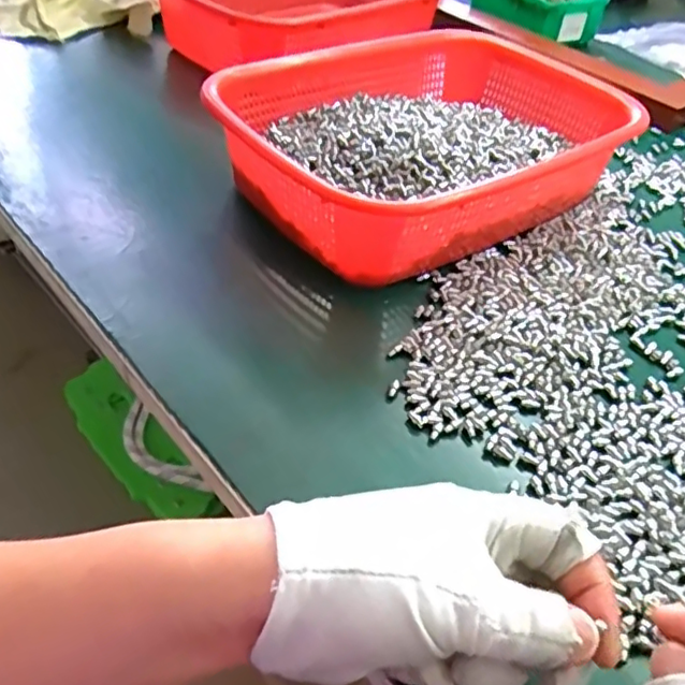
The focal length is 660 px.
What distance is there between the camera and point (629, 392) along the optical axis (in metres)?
0.356

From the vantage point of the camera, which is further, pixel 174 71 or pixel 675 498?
pixel 174 71

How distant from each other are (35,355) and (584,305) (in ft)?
3.877

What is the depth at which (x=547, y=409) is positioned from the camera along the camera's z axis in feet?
1.121

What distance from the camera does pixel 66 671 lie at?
221 millimetres

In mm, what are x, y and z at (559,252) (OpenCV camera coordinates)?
(147, -61, 442)

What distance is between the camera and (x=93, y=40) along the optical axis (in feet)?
2.192

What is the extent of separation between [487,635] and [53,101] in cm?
77.8

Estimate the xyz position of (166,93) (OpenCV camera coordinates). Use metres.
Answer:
(-0.202, -0.287, 0.754)

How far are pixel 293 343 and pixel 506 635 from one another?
0.257 meters

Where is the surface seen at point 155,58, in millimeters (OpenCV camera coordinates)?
(-201, -305, 701)

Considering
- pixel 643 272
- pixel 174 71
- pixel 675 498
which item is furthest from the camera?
pixel 174 71

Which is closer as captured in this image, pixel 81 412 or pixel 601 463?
pixel 601 463

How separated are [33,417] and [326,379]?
1.218m

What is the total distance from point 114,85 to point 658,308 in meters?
0.619

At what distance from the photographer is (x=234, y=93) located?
444 mm

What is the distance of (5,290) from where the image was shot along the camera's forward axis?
1.337 m

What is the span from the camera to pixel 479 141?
482 millimetres

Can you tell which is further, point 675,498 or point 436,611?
point 675,498

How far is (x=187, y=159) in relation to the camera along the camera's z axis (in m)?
0.853

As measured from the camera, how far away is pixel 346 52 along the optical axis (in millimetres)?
506

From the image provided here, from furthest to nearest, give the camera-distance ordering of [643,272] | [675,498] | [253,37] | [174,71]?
1. [174,71]
2. [253,37]
3. [643,272]
4. [675,498]

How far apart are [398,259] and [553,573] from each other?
8.35 inches
